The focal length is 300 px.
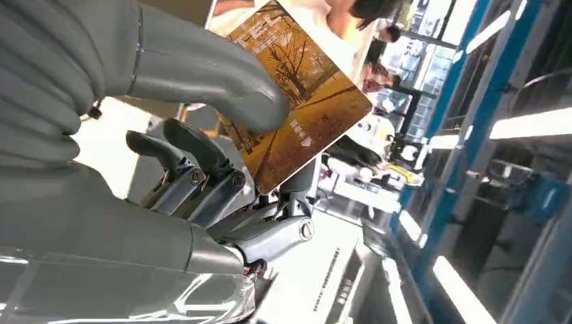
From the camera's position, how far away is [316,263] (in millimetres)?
5133

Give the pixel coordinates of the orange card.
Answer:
(295,99)

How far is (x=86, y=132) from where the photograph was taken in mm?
484

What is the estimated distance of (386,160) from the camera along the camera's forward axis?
72.51 inches

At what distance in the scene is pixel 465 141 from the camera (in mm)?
3599

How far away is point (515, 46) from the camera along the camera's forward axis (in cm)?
320.4

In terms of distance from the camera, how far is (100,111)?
1.629 feet

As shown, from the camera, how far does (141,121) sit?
0.601 m
